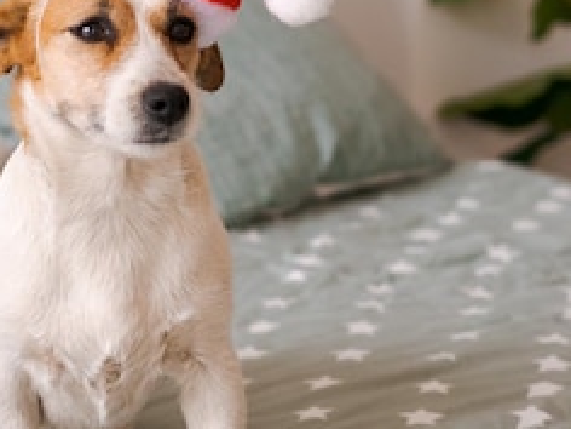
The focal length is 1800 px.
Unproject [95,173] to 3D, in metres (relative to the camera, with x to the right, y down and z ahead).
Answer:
(-0.13, -0.03, 1.26)

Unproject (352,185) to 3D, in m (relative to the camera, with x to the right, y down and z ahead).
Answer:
(0.08, -0.04, 2.26)

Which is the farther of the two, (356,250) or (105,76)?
(356,250)

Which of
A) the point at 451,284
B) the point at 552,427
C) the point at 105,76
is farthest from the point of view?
the point at 451,284

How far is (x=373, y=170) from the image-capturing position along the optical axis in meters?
2.28

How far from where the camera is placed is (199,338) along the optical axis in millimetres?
1281

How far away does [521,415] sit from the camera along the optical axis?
4.99 ft

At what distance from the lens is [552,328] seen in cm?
179

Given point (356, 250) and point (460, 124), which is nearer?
point (356, 250)

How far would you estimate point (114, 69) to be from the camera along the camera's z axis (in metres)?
1.20

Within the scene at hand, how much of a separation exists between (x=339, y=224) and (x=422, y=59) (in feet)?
2.80

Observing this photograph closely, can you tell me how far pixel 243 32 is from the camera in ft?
7.39

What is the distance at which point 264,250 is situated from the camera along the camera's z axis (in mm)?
2053

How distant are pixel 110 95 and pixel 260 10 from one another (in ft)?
3.60

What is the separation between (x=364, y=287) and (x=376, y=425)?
0.43 metres

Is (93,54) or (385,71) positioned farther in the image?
(385,71)

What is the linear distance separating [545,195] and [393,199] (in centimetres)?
19

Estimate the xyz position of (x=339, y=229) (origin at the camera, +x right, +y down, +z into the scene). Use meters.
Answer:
(0.06, 0.02, 2.14)

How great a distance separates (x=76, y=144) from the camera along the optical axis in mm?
1257

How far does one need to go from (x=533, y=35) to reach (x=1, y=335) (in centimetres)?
181

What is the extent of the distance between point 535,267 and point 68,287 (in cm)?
85

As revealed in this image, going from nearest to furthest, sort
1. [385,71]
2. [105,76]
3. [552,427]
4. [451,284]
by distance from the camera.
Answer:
[105,76] < [552,427] < [451,284] < [385,71]

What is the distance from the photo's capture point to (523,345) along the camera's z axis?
172 cm
